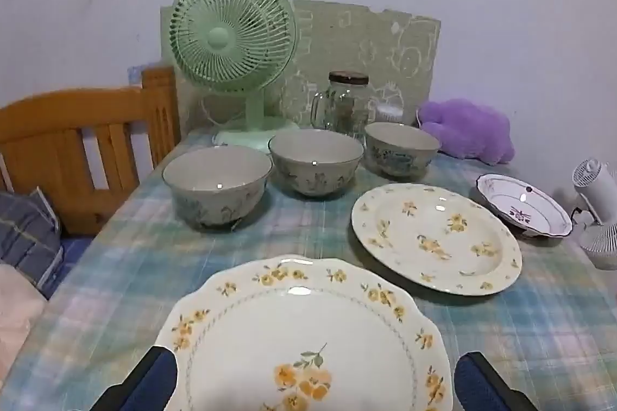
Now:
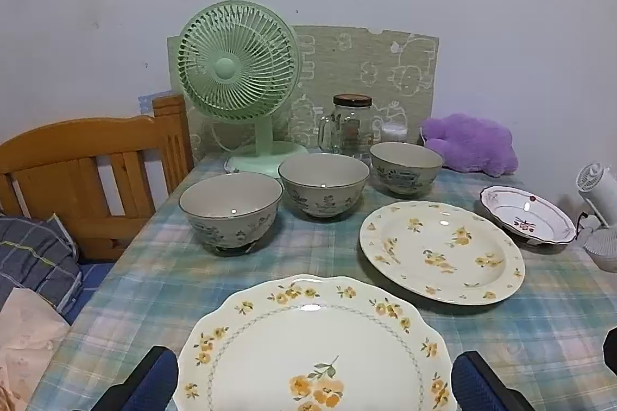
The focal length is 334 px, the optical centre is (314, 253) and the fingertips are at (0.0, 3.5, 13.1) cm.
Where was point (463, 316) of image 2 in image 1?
[459, 306]
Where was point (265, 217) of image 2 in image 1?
[252, 193]
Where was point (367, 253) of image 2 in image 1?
[359, 235]
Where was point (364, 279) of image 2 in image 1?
[355, 262]
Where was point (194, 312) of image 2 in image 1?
[174, 292]
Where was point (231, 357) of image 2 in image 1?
[211, 342]
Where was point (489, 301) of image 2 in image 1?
[486, 292]
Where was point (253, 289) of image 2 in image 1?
[238, 269]
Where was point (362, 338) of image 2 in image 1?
[353, 326]
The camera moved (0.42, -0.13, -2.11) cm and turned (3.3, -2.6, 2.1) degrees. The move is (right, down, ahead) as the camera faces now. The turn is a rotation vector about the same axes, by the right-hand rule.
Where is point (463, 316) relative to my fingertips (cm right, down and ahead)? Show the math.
Match in image 1: (459, 306)
Lens distortion: too large to triangulate
Depth ~ 32.5 cm
Right of the camera ~ 15.8 cm
Down from the camera ~ 6.7 cm
Offset = (right, down, depth) - fingertips = (15.8, 6.7, 32.5) - (0.0, 3.5, 13.1) = (15.8, 3.2, 19.4) cm
Would closing now pinch that exact spot? no
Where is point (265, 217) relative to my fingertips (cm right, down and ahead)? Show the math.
Match in image 1: (252, 193)
Lens distortion: small
With the camera's turn undone = (252, 193) rotated by (-3.3, 2.6, -2.1) degrees = (266, 215)
Disparity in y = 215 - 217 = -2 px, too small to triangulate
Depth ~ 37.0 cm
Right of the camera = (x - centre x) * depth / focal length = (265 - 314) * 37.0 / 334 = -5.4 cm
Down from the camera = (y - centre y) * depth / focal length = (217 - 253) * 37.0 / 334 = -4.0 cm
Offset = (right, down, depth) - fingertips = (-5.4, -4.0, 37.0) - (0.0, 3.5, 13.1) = (-5.4, -7.5, 23.9) cm
Would closing now pinch that exact spot? no
